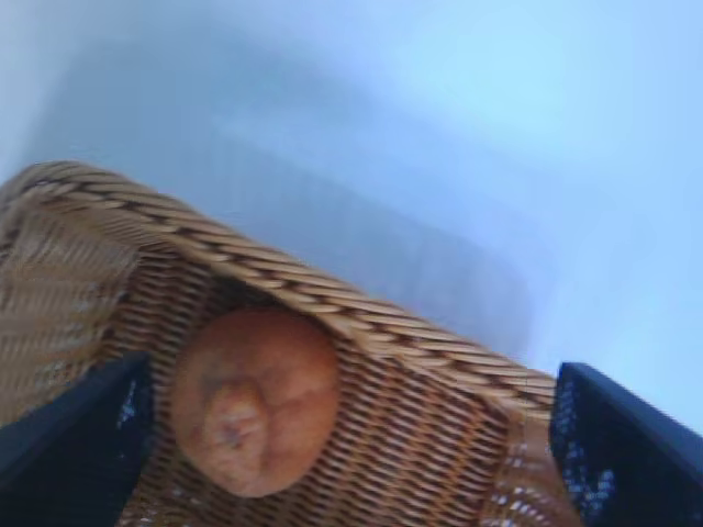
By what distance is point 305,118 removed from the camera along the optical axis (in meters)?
0.295

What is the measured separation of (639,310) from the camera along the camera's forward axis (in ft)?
0.957

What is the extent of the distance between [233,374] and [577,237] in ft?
0.604

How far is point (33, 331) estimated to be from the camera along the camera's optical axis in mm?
256

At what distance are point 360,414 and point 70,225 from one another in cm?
16.5

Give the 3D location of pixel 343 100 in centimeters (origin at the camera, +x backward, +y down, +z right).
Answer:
(-29.5, -7.9, -0.6)

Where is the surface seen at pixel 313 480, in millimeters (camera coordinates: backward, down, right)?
(-296, 120, -22)

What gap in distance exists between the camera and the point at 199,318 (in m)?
0.297

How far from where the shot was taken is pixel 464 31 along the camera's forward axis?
0.962 ft

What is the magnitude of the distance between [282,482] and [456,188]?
0.542 ft

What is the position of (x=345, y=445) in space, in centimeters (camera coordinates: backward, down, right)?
(-29.4, 10.1, -0.5)

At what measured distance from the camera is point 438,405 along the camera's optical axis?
0.292 m

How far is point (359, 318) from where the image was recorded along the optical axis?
0.215m

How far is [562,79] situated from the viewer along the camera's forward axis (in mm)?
292

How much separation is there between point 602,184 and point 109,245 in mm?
247

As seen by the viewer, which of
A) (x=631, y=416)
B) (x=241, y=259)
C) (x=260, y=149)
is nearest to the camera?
(x=631, y=416)

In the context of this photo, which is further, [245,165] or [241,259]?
[245,165]

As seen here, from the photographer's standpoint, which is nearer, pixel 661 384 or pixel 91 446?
pixel 91 446

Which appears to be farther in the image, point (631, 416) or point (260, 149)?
point (260, 149)

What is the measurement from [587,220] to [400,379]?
127 millimetres

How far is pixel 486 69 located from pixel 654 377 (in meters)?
0.180

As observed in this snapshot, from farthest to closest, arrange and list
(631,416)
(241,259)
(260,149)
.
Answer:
(260,149)
(241,259)
(631,416)

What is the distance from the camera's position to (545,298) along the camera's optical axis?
293 mm
